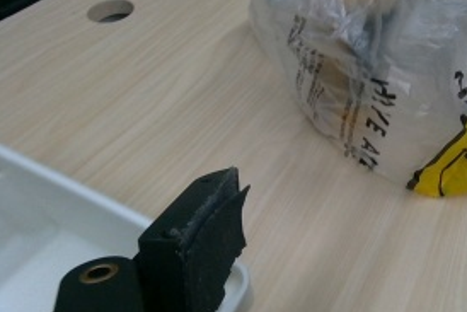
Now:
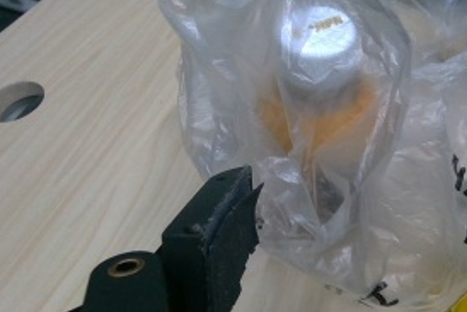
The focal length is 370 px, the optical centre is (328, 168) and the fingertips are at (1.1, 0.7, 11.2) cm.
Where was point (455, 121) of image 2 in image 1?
[466, 50]
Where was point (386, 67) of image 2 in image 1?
out of view
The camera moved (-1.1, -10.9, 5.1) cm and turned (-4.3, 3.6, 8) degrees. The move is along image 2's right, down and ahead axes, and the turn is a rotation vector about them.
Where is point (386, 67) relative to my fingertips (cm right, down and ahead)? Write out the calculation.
In image 1: out of view, so can't triangulate
Depth ≈ 13.7 cm
Right of the camera = (x - centre x) × depth / focal length = (386 - 328) × 13.7 / 370 = 2.1 cm
Down from the camera = (y - centre y) × depth / focal length = (67 - 168) × 13.7 / 370 = -3.7 cm
From the fingertips = (right, down, depth) - fingertips = (2.1, -3.7, 13.7) - (1.1, 0.7, 11.2) = (1.0, -4.4, 2.5) cm
Between the fingers? no
